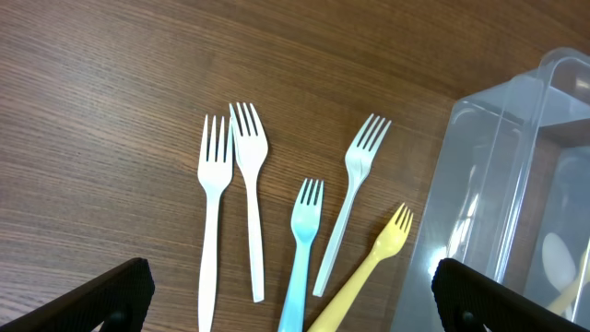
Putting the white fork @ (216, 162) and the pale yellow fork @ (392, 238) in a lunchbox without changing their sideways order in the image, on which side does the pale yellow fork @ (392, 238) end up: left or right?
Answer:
right
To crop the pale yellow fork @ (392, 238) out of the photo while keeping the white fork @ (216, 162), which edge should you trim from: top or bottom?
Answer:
bottom
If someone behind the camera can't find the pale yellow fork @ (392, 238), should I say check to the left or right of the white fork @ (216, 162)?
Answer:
right
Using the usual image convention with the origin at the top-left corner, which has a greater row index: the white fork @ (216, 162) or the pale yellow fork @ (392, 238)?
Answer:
the pale yellow fork
